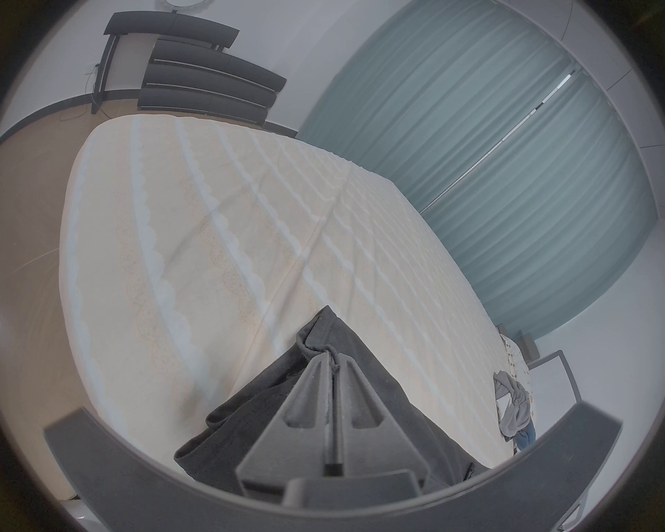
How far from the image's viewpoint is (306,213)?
11.32 inches

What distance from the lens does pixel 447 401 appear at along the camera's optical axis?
237 millimetres

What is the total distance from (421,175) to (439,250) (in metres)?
0.805

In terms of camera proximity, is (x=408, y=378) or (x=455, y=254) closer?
(x=408, y=378)

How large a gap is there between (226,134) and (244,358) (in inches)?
15.12

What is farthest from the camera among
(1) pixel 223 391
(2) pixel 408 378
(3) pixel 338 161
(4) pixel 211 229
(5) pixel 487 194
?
(5) pixel 487 194

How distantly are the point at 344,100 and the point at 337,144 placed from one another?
1.568 ft

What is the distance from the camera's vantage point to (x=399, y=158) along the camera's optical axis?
133.7cm

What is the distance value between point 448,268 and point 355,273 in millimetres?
722

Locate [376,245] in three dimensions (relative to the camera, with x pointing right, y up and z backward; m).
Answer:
(0.098, 0.046, -0.381)

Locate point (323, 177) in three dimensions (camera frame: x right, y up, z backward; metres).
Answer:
(-0.018, 0.228, -0.431)

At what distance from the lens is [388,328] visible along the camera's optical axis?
0.253m

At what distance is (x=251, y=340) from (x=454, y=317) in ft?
1.819

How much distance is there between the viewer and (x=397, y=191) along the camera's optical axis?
3.542 ft

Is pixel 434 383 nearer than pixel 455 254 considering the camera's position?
Yes

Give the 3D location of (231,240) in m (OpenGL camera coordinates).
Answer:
(-0.104, 0.027, -0.173)

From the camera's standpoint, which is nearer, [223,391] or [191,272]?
[223,391]

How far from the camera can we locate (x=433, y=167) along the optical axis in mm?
1221

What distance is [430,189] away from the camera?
1.287m

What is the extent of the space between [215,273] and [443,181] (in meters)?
1.622

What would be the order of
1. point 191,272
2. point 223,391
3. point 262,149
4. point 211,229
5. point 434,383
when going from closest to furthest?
point 223,391 → point 191,272 → point 211,229 → point 434,383 → point 262,149

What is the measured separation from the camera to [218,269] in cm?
14.8

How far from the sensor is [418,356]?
0.259m
